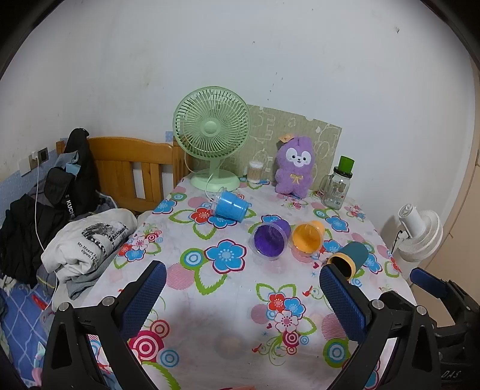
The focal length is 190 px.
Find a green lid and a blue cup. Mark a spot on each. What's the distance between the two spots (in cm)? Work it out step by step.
Green lid: pixel (345, 164), depth ~ 53.0 cm
Blue cup: pixel (231, 205), depth ~ 44.3 cm
Difference in the image plane ~ 39.4 cm
Depth difference = 53.0 - 44.3 = 8.7 cm
Straight-line distance = sqrt(difference in the image plane**2 + depth difference**2) = sqrt(39.4**2 + 8.7**2) = 40.3 cm
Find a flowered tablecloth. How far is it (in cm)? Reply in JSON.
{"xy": [240, 300], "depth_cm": 28.2}
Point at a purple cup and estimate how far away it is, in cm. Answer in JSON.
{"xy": [272, 240], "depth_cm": 38.4}
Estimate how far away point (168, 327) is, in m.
0.217
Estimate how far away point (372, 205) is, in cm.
73.2
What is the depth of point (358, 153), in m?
0.631
